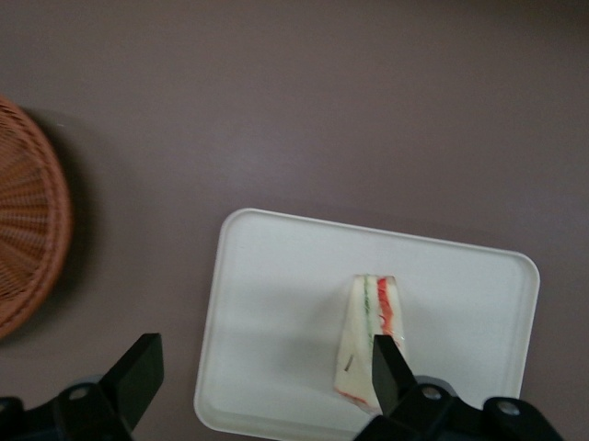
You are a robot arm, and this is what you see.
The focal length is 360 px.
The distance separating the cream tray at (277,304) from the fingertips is 10 inches.
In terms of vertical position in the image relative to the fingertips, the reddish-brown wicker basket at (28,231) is further up.
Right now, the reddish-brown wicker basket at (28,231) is 15 inches from the gripper tips.
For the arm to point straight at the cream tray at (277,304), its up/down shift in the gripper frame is 3 inches down.
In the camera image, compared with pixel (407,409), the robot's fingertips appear higher.
